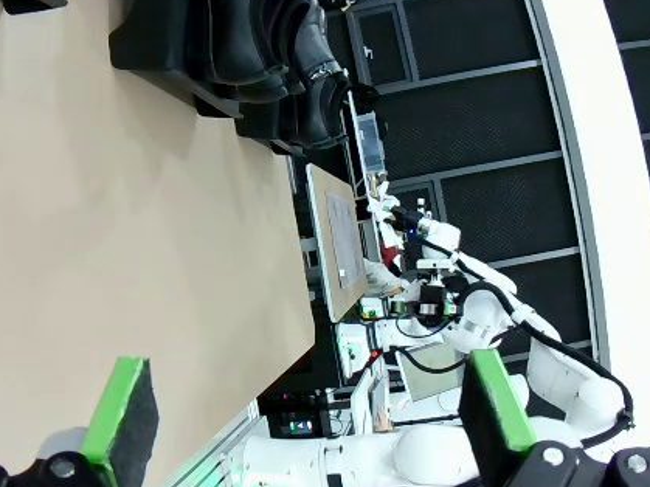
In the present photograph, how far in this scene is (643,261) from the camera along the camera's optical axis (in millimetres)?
4015

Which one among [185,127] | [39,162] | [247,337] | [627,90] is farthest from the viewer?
[627,90]

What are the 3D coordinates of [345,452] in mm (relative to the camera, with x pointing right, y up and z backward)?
(38, -380, -977)

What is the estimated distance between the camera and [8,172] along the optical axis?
13.66 inches

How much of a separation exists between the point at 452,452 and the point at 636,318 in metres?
3.88

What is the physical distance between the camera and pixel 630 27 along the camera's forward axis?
4.01 metres

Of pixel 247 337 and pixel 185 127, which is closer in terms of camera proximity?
pixel 185 127

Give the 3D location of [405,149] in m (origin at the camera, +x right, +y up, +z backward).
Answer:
(0.722, 0.832, -4.933)

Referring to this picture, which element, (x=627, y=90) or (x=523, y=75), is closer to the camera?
(x=627, y=90)

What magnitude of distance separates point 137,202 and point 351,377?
78.40 inches

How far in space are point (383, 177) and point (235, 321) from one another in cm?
429.5

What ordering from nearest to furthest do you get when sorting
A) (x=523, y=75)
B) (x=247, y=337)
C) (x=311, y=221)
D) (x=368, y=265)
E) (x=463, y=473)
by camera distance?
(x=247, y=337)
(x=463, y=473)
(x=311, y=221)
(x=368, y=265)
(x=523, y=75)

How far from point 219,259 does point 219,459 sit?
0.41m

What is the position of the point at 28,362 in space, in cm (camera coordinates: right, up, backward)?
(-19.9, -8.2, -33.8)

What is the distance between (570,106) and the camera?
412.7 centimetres

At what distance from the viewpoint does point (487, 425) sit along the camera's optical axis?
0.14 m

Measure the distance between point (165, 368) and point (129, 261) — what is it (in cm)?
11.4

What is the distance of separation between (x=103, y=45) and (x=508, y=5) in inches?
193.05

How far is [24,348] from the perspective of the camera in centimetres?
33.6

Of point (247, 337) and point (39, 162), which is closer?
point (39, 162)

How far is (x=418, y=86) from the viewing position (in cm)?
483.6

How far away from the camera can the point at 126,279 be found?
1.610 feet

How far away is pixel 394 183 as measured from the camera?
497.4cm
